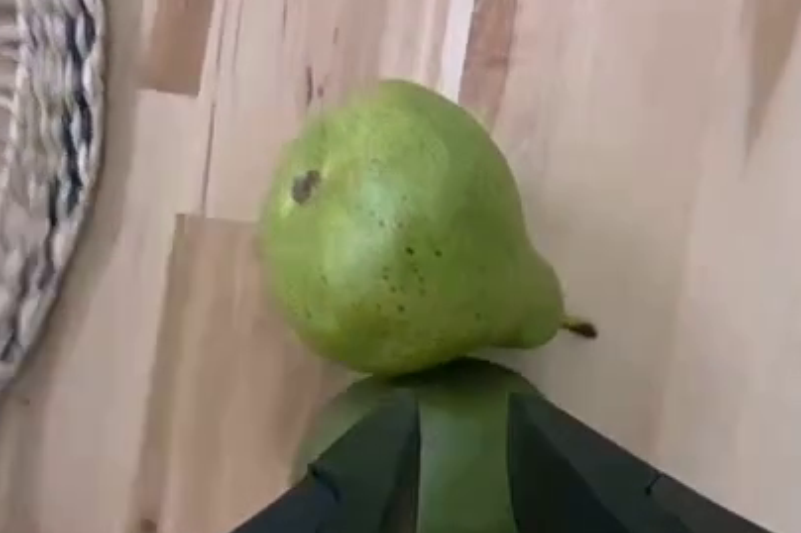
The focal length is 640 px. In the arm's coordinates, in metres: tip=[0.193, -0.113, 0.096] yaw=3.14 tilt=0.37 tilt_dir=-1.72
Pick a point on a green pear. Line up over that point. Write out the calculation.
Green pear: pixel (413, 278)
Going straight down, the gripper lands at: (438, 384)
Offset right in the picture: about -0.008 m
Offset up in the picture: about 0.028 m
Picture right, in the arm's axes = (cos(yaw), sin(yaw)) = (cos(3.14), sin(3.14)) = (-1.000, 0.002)
Picture up, in the arm's axes = (-sin(yaw), cos(yaw)) = (-0.002, -1.000)
Move = offset right * picture right + offset up * picture up = -0.008 * (-1.000, 0.002) + 0.028 * (-0.002, -1.000) = (0.008, -0.028) m
New position = tip + move = (0.193, -0.113) + (0.008, -0.028) = (0.201, -0.141) m
Distance to move = sqrt(0.008^2 + (-0.028)^2) = 0.029 m
Lined up before moving (within 0.02 m)? 0.029 >= 0.02, so no
